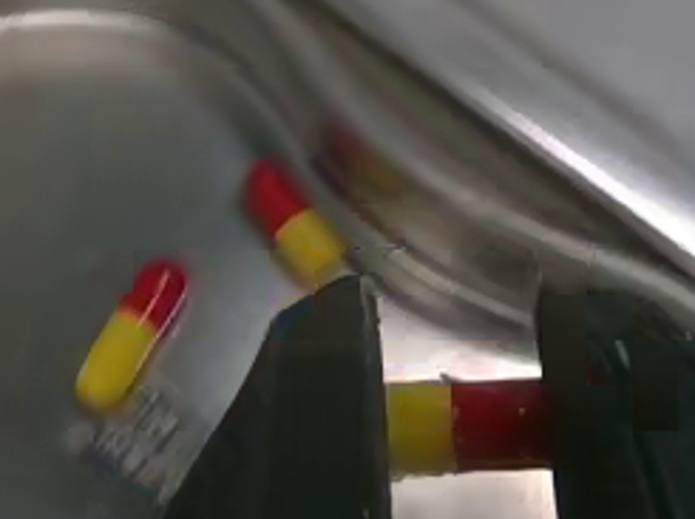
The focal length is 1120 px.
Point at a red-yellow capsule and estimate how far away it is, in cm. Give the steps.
Position in the image: (143, 319)
Edge pixels: (88, 407), (175, 263)
Size in the image = √((175 − 88)² + (407 − 263)²) = 168 px
Real size ≈ 2.4 cm
Distance from the camera = focal length × real size ÷ size in the image = 1120 × 2.4 ÷ 168 = 16.0 cm
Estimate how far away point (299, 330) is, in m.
0.089
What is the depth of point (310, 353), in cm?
8.5
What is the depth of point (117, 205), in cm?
18.0
